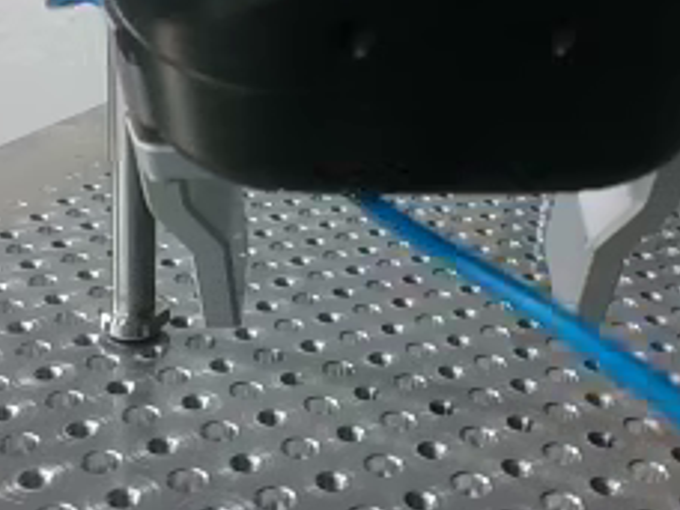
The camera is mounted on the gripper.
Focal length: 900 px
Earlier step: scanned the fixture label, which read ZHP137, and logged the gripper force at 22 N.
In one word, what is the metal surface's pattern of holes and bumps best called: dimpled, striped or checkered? Dimpled
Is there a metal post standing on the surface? Yes, a metal post stands on the left side.
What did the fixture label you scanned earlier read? It read ZHP137.
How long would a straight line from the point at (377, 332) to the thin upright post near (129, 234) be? 3.1 inches
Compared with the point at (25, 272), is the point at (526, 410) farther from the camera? No
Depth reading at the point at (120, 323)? 9.9 inches
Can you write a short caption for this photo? A black gripper with two grey fingers hovers over a perforated metal surface crossed by a blue cable or hose.
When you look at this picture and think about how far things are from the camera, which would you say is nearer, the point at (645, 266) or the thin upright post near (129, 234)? The thin upright post near (129, 234)
